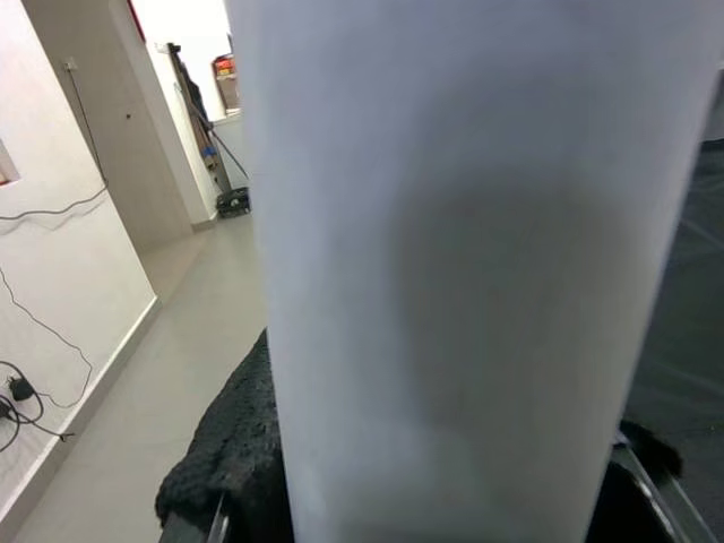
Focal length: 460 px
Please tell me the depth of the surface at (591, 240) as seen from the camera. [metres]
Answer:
0.050
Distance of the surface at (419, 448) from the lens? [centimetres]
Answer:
6.0
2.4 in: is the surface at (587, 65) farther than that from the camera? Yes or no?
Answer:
no
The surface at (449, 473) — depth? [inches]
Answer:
2.4
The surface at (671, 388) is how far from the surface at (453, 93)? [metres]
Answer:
0.345
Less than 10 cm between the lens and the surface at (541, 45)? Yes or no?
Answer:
yes
